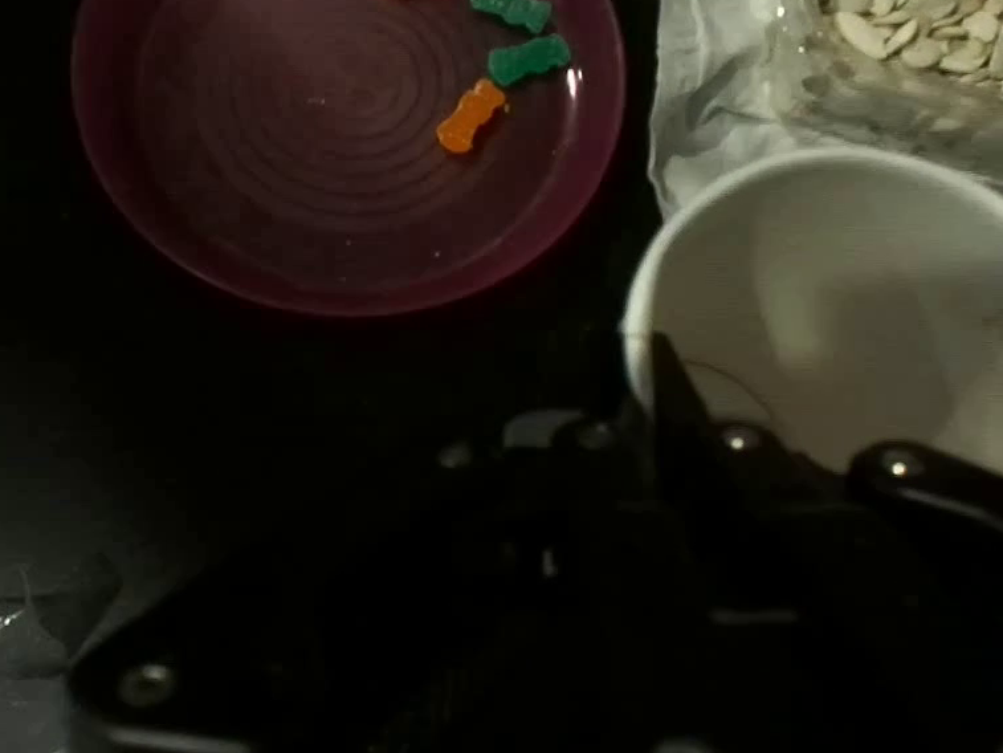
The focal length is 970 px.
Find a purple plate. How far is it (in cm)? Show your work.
Position in the image: (300, 204)
Edge pixels: (71, 83), (626, 63)
Apparent size = sqrt((626 - 71)^2 + (83 - 63)^2) = 555 px
True size ≈ 18.7 cm
Distance = focal length * true size / apparent size = 970 * 18.7 / 555 = 32.7 cm
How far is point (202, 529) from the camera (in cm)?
29.8
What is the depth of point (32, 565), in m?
0.292
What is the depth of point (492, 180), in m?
0.338
